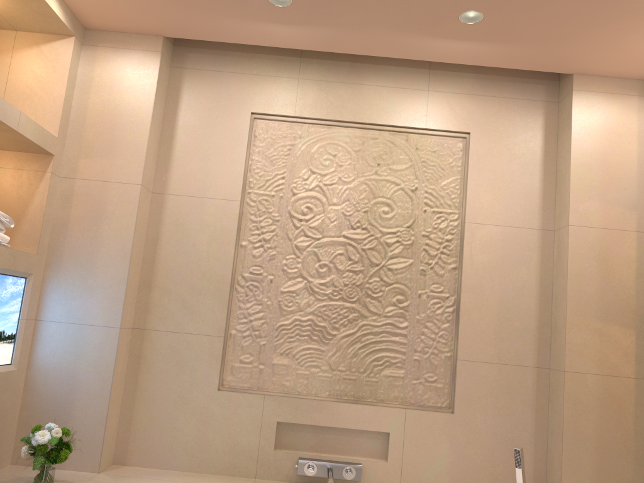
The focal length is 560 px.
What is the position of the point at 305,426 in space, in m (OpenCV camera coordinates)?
(-0.08, 0.84, 2.53)

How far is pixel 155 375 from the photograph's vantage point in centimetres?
253

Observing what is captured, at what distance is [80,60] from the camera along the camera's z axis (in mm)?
2594

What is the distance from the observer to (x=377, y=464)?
247cm

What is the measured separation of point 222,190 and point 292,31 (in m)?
0.79

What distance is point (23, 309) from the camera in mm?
2330

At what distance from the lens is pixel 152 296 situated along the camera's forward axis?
258 cm

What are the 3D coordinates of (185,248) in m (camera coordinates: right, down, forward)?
(-0.64, 0.03, 2.62)

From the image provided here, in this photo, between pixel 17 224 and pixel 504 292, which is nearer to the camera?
pixel 17 224

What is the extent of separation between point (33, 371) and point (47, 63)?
4.47ft

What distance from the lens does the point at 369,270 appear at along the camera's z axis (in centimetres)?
263

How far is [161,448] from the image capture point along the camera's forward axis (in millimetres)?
2480

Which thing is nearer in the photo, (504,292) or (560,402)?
(560,402)

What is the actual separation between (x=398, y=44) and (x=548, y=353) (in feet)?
5.10

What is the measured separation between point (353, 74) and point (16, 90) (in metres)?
1.55

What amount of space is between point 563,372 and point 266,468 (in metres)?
1.36

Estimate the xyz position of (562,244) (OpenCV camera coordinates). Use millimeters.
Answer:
(1092, 13, 2532)

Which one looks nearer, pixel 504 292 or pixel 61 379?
pixel 61 379

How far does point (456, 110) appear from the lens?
8.93ft

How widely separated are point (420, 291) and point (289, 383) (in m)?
0.74

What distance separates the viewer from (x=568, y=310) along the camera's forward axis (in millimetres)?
2429
